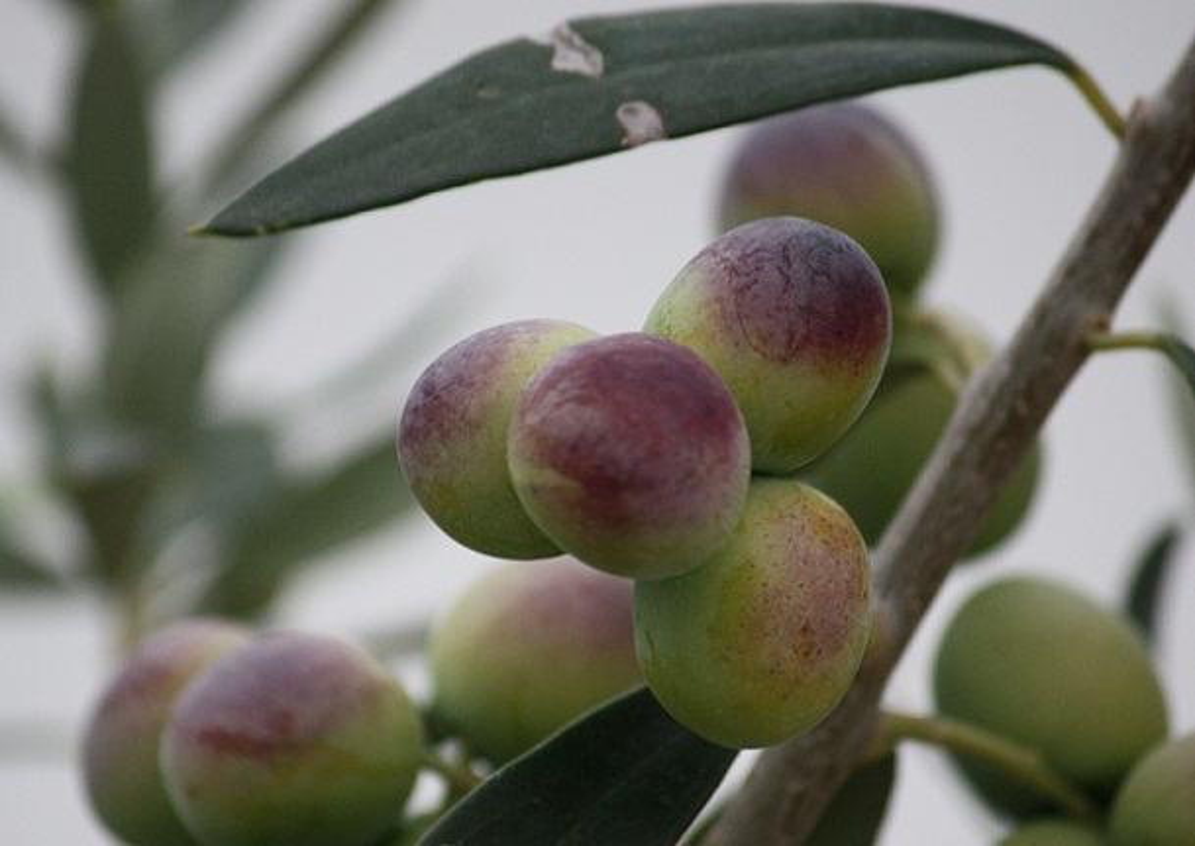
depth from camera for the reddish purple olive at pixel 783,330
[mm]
158

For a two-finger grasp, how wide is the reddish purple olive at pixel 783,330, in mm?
15

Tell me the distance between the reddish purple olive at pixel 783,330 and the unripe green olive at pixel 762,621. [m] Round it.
0.02

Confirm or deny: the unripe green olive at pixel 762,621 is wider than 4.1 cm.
Nope.

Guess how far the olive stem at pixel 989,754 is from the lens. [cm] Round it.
21

